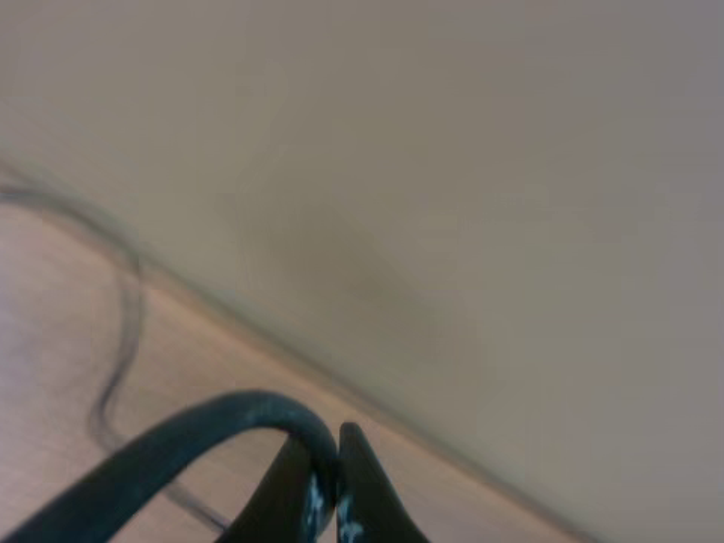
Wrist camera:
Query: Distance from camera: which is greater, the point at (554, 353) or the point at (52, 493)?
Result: point at (554, 353)
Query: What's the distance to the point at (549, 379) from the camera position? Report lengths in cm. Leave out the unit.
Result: 39.4
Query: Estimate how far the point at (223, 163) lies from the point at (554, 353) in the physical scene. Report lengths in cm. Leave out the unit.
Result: 27.0
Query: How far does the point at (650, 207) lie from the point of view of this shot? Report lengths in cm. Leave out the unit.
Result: 26.7
